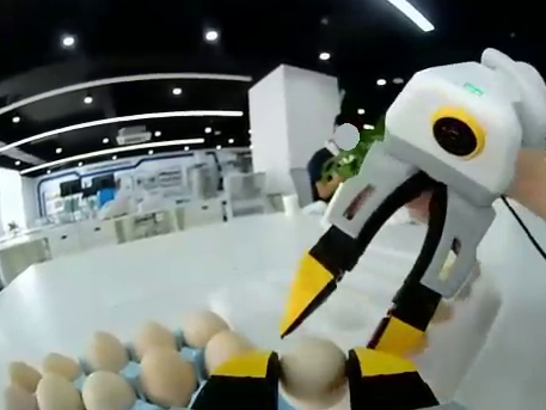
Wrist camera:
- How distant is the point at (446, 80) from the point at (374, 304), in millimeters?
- Approx. 212 mm
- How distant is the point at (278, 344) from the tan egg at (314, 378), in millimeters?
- Approx. 98 mm
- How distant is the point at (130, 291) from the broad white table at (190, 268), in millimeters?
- Approx. 142 mm
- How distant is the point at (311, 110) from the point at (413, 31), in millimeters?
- Approx. 1959 mm
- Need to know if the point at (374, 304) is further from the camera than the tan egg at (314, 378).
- Yes
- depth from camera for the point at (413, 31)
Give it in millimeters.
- Approx. 2441 mm
